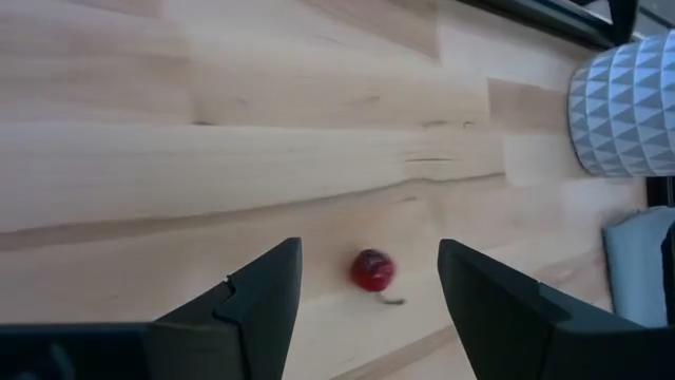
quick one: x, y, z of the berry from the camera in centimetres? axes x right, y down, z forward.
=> 1.6, 4.0, 17.9
